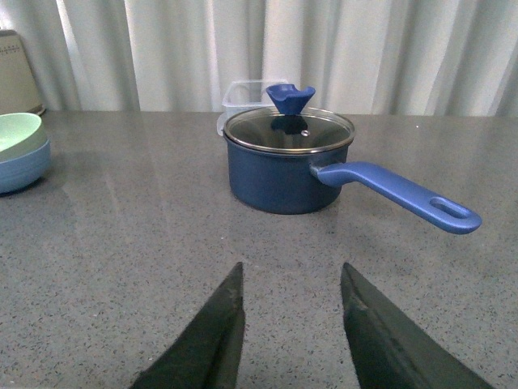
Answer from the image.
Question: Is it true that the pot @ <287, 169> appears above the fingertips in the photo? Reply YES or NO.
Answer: YES.

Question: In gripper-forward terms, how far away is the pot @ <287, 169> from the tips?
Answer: I'd say 25.3 centimetres.

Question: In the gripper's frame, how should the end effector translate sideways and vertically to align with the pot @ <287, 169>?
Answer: Move the gripper 2.3 centimetres to the right and 8.3 centimetres down.

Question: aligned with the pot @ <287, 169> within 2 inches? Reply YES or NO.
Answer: NO.

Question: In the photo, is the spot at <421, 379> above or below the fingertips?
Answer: In the photo, the spot at <421, 379> is below the fingertips.

